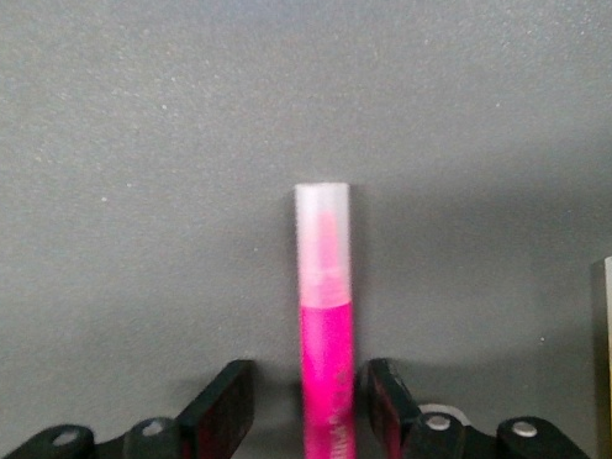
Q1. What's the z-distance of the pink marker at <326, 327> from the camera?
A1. 14.0 cm

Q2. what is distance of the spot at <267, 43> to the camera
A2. 13.9 cm

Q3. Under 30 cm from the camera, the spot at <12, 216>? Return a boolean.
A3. true

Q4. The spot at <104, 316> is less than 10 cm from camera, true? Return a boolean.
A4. false

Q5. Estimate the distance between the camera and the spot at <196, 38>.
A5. 14.0 cm

